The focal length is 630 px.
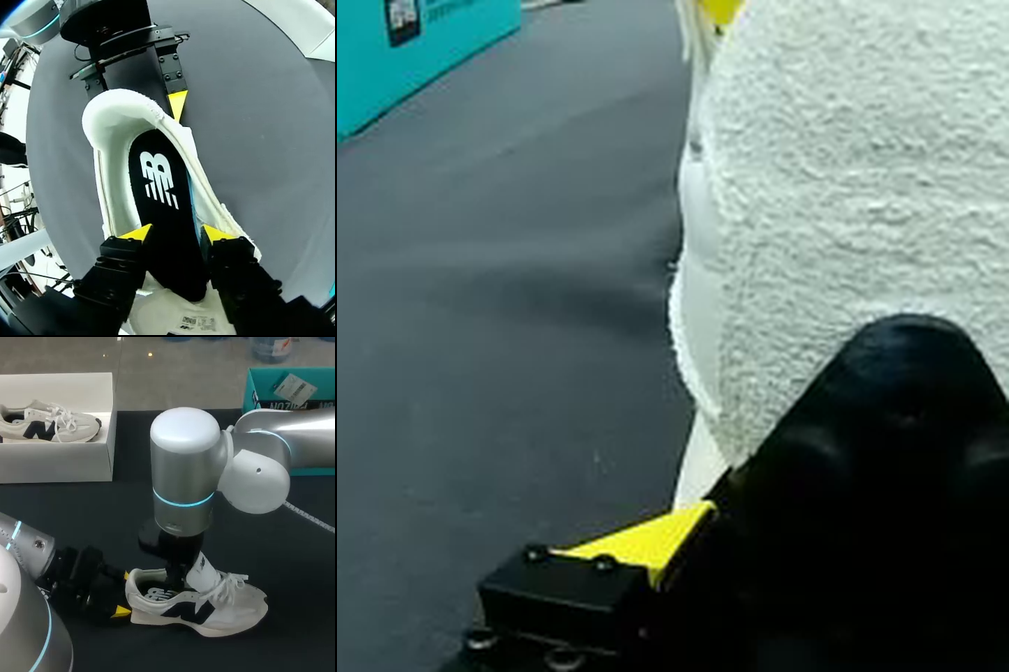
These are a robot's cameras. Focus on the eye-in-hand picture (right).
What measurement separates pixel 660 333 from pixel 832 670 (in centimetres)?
11.8

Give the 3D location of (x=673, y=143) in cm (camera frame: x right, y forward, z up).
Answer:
(-0.3, 32.0, 9.9)

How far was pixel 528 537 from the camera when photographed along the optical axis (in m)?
0.143

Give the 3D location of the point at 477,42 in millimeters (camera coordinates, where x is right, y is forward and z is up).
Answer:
(-245, 635, 311)

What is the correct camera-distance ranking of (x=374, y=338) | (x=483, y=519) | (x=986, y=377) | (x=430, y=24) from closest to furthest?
(x=986, y=377)
(x=483, y=519)
(x=374, y=338)
(x=430, y=24)

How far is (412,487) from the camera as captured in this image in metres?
0.160

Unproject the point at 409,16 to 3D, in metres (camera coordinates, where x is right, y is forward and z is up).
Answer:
(-0.272, 0.498, 0.275)

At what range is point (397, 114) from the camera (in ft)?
1.529

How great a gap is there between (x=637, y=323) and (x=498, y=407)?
5.2 cm

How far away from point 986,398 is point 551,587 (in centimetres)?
6.0

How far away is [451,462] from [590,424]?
1.67 inches

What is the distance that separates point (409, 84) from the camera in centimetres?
52.2

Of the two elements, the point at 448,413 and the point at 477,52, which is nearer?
the point at 448,413

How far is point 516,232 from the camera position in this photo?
0.865ft

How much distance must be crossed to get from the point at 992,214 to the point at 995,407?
2.5 cm

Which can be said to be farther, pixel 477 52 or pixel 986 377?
pixel 477 52

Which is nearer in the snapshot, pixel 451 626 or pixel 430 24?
pixel 451 626

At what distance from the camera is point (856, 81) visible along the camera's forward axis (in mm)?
67

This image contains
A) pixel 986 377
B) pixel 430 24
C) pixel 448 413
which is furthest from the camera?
pixel 430 24

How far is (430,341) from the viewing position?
0.211 meters

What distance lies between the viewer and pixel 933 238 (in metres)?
0.071

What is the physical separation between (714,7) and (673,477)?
117 mm

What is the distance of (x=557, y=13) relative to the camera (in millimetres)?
787
